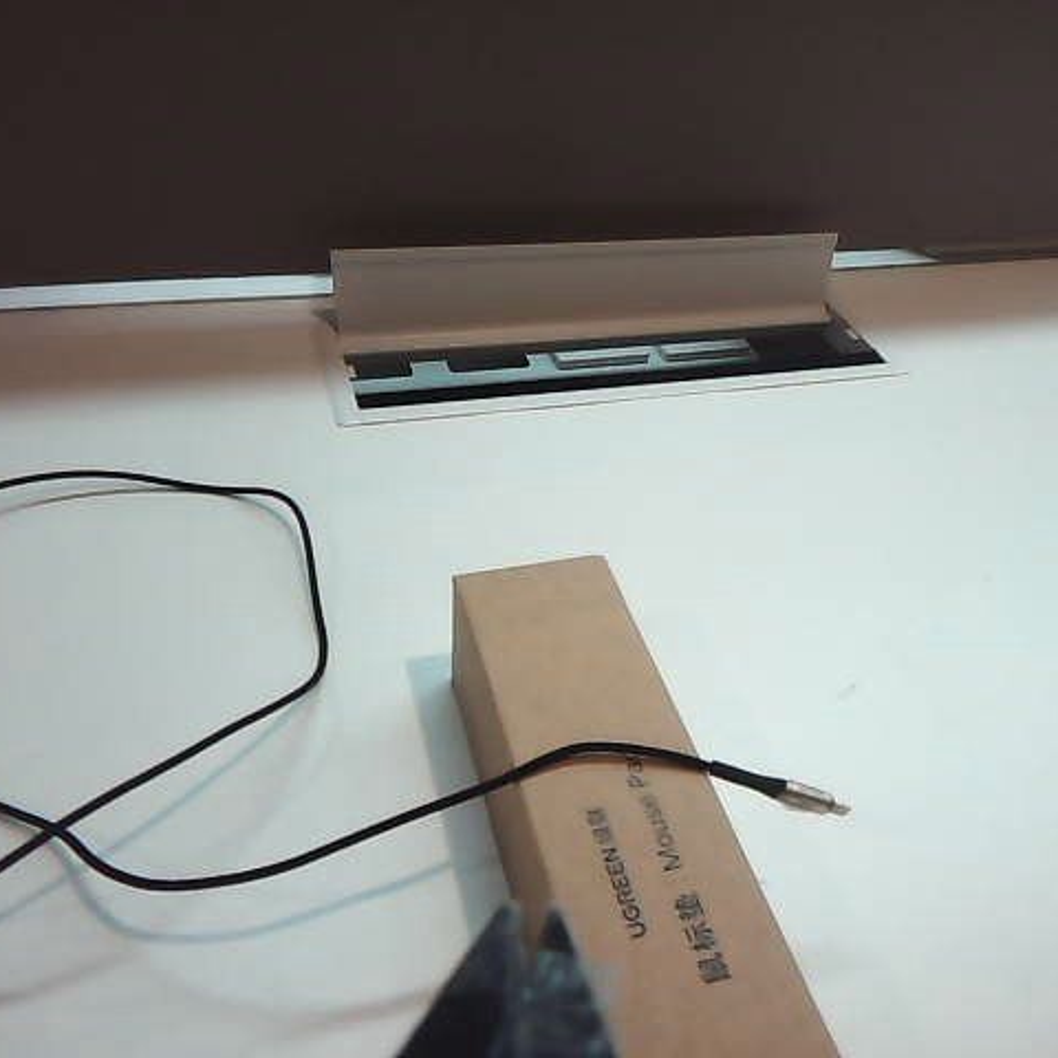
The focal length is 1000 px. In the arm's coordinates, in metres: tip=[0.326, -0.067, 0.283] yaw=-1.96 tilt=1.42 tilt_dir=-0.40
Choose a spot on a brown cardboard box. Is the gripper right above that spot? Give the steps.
Brown cardboard box: pixel (631, 843)
Where the gripper would land: below the image
Offset right in the image ≈ 0.025 m
Offset up in the image ≈ 0.144 m
Image right, in the arm's axes = (cos(yaw), sin(yaw)) = (cos(-1.96), sin(-1.96)) = (-0.379, -0.925)
Image up, in the arm's axes = (-sin(yaw), cos(yaw)) = (0.925, -0.379)
Move = offset right × image right + offset up × image up = 0.025 × (-0.379, -0.925) + 0.144 × (0.925, -0.379) = (0.124, -0.078) m
Target = tip + move = (0.326, -0.067) + (0.124, -0.078) = (0.450, -0.145) m
Distance to move = √(0.124² + (-0.078)²) = 0.146 m
Lined up (within 0.02 m)? 0.146 ≥ 0.02, so no
